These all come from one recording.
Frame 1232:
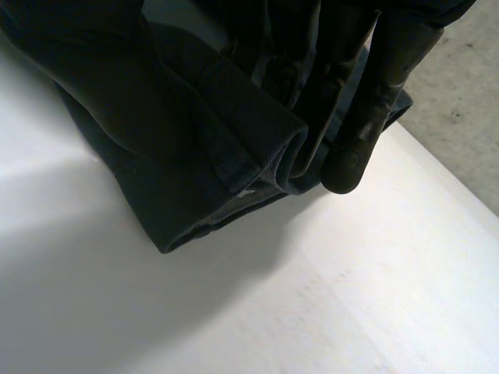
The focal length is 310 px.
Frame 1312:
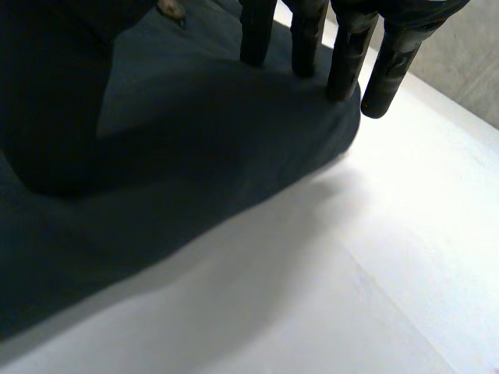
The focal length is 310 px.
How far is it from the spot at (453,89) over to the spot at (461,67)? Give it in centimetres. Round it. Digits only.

4

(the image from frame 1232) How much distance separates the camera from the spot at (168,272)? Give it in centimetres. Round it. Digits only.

12

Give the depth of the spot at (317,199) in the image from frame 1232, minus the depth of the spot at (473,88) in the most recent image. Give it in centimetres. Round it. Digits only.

-34

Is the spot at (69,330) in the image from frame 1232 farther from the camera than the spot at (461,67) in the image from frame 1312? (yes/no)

No

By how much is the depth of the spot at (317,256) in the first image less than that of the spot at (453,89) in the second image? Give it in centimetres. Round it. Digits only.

40

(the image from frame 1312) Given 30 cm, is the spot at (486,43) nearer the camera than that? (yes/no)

No

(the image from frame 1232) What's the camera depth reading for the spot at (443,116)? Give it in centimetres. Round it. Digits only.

57

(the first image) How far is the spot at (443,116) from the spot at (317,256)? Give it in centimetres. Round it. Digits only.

55

